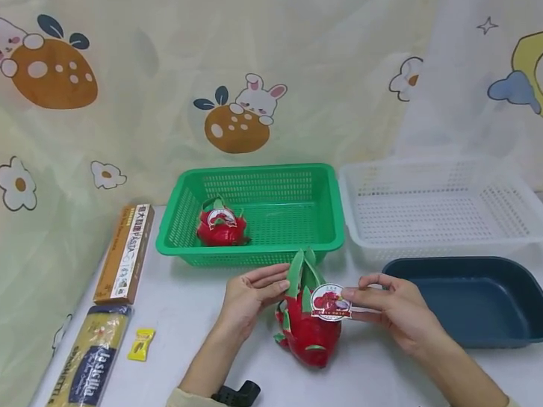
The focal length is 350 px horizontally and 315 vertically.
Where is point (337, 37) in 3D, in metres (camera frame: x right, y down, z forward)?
(0.102, -0.282, 0.546)

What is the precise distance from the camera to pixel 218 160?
0.78m

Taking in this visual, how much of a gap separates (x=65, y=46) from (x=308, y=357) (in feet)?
2.17

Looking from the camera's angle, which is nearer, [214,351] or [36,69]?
[214,351]

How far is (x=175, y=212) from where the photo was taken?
27.86 inches

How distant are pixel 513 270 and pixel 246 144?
546 mm

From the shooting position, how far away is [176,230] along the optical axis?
709mm

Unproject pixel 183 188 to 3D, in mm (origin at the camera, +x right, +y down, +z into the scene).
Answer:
(-195, -38, 772)

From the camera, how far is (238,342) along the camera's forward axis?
50.5cm

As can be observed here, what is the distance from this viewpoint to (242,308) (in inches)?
19.80

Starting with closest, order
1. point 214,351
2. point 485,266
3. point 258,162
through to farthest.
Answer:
1. point 214,351
2. point 485,266
3. point 258,162

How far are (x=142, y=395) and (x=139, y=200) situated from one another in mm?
485

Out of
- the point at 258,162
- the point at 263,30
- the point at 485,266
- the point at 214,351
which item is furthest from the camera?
the point at 258,162

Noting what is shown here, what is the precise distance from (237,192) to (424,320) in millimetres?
534

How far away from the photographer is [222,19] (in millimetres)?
530

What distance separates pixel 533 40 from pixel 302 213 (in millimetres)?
517

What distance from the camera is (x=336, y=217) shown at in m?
0.65

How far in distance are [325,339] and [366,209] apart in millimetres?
382

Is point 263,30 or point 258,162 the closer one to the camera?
point 263,30

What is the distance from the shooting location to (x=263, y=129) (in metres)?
0.69

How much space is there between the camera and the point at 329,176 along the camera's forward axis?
75.1 centimetres

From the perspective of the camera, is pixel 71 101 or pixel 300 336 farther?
pixel 71 101

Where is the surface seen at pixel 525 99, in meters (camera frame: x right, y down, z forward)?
(0.456, -0.207, 0.634)
